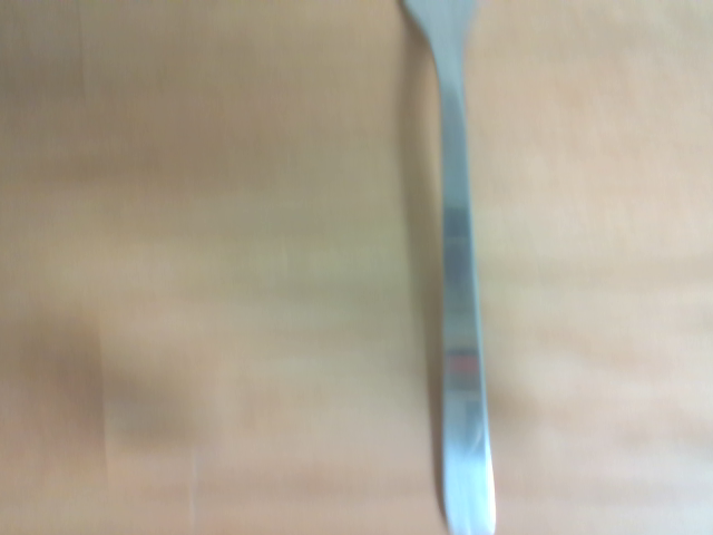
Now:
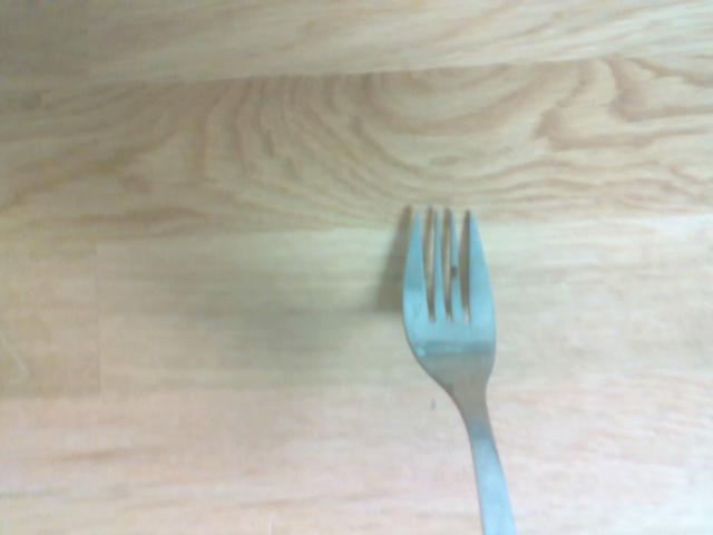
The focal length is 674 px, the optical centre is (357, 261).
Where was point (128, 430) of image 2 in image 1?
[123, 145]
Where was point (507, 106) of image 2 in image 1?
out of view
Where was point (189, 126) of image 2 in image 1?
out of view
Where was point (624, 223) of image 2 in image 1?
out of view
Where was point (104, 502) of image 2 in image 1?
[96, 226]
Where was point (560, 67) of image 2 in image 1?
out of view
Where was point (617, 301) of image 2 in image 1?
out of view
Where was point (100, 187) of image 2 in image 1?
out of view
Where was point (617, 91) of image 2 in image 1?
out of view
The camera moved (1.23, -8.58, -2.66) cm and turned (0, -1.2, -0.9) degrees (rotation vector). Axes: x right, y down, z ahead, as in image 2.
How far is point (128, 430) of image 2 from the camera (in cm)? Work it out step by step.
Match in image 1: (123, 145)
Lens distortion: small
Corrected for the turn = (123, 145) rotated by (0, 1.2, 0.9) degrees = (141, 142)
Parallax in y = 142 − 430 = -288 px
Pixels from centre = 142 − 261 = -119 px
Depth = (focal length × move down − pixels from centre × move ahead) ÷ parallax = (674 × (-8.58) − (-119) × (-2.66)) ÷ (-288) = (-5782.92 − 316.54) ÷ (-288) = -6099.46 ÷ (-288) = 21.2 cm
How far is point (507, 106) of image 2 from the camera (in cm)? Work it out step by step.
Match in image 1: out of view, so can't triangulate
Depth ≈ 21.5 cm
